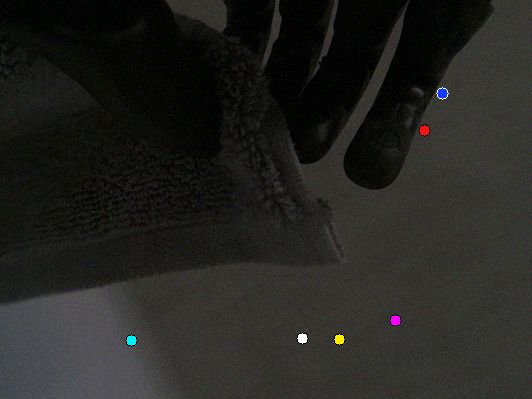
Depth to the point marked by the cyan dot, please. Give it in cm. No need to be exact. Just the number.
55
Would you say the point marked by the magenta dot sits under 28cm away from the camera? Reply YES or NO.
NO.
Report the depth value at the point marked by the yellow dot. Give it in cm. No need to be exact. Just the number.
57
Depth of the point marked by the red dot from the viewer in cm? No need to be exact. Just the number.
59
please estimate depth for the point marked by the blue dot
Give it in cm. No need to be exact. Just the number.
59
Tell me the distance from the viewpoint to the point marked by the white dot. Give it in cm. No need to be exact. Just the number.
57
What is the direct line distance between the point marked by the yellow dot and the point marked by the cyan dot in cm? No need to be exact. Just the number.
31
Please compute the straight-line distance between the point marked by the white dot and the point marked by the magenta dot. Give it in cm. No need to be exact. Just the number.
14
